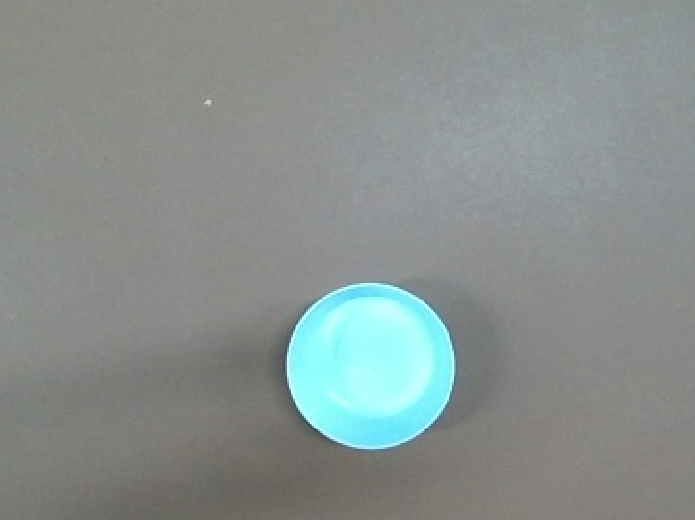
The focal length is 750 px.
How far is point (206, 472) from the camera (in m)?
0.594
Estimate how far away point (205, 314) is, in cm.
57.1
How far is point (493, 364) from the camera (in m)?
0.576
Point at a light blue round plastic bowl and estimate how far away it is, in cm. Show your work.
Position in the image: (372, 355)
Edge pixels: (287, 366), (455, 366)
Size in the image = 455 − 287 = 168 px
True size ≈ 12.6 cm
Distance = focal length × true size / size in the image = 750 × 12.6 / 168 = 56.2 cm
